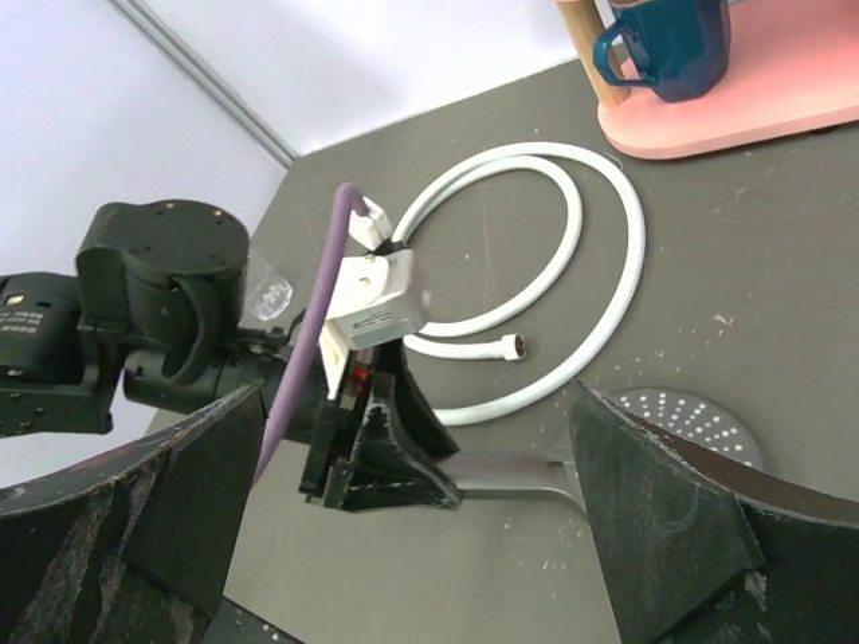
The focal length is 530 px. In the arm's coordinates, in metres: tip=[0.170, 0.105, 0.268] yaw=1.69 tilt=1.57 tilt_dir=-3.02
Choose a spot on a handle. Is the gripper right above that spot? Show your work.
Handle: at (604, 43)
Spot straight below the gripper: (659, 588)
Error right in the image ≈ 0.095 m (measured parallel to the ground, though from here the point appears left of the landing spot)
Error up in the image ≈ 0.361 m
Image right, in the arm's axes = (cos(yaw), sin(yaw)) = (cos(1.69), sin(1.69)) = (-0.119, 0.993)
Image up, in the arm's axes = (-sin(yaw), cos(yaw)) = (-0.993, -0.119)
Move = error right * image right + error up * image up = 0.095 * (-0.119, 0.993) + 0.361 * (-0.993, -0.119) = (-0.370, 0.051) m
New position = tip + move = (0.170, 0.105) + (-0.370, 0.051) = (-0.200, 0.156) m
Distance to move = sqrt((-0.370)^2 + 0.051^2) = 0.373 m
Lined up (within 0.02 m)? 0.373 >= 0.02, so no
